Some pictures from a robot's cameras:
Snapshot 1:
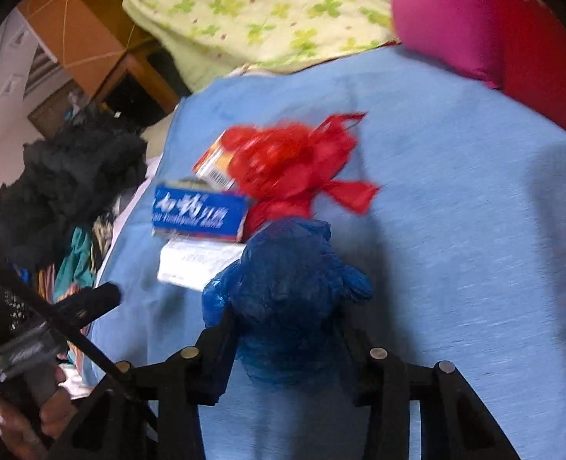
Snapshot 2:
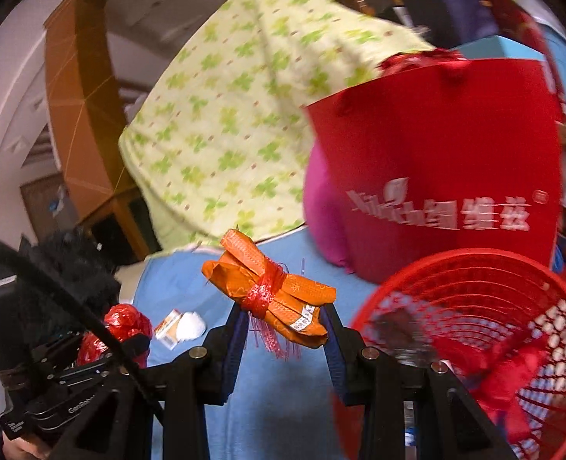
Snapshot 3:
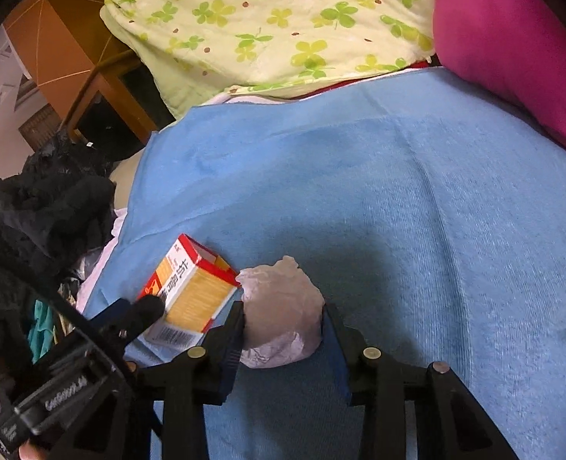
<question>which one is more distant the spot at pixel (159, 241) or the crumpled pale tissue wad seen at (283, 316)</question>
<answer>The spot at pixel (159, 241)</answer>
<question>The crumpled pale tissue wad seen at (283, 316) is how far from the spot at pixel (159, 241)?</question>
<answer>261 mm</answer>
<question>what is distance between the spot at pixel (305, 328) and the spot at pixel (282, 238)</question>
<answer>92 mm</answer>
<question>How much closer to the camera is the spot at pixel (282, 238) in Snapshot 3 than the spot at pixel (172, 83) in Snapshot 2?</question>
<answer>786 mm</answer>
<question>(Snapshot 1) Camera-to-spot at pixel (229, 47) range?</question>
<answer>625 mm</answer>
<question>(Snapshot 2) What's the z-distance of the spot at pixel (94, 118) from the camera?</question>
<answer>863 mm</answer>
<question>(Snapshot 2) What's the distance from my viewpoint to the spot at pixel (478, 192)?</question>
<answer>170 mm</answer>
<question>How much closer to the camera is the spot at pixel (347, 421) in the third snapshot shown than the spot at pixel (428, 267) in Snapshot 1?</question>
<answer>43 mm</answer>
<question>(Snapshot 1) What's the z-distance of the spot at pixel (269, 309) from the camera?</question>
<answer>99 mm</answer>
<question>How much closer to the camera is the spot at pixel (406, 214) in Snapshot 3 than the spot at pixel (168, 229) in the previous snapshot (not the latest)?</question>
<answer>1035 mm</answer>
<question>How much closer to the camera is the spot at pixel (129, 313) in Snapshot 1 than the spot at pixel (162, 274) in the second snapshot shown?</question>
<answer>501 mm</answer>
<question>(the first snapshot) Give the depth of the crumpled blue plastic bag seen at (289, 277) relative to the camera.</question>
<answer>102 mm</answer>
